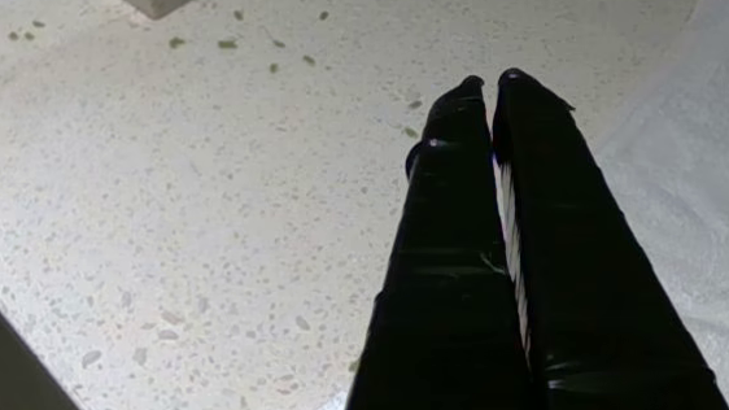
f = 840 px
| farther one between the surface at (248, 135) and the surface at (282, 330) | the surface at (248, 135) |
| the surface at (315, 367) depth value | 36.3 cm |
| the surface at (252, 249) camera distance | 41.1 cm |
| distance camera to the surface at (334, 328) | 37.5 cm |
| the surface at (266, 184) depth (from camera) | 43.9 cm |
